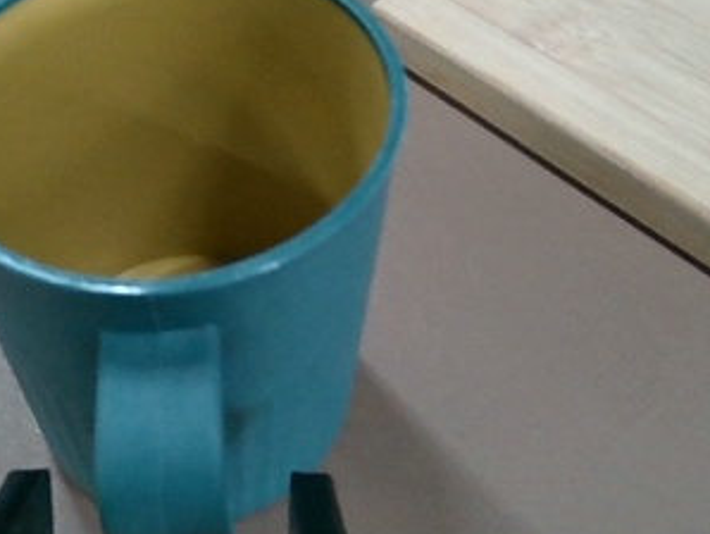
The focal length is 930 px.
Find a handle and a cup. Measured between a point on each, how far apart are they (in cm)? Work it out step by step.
Handle: at (160, 449), depth ≈ 12.6 cm
Cup: at (156, 137), depth ≈ 21.6 cm
Difference in the image plane ≈ 5.0 cm
Depth difference = 21.6 - 12.6 = 9.0 cm
Straight-line distance = √(difference in the image plane² + depth difference²) = √(5.0² + 9.0²) = 10.3 cm
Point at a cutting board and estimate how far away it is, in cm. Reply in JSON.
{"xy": [637, 29], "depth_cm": 28.3}
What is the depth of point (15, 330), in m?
0.150
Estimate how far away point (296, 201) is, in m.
0.220
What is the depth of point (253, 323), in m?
0.138
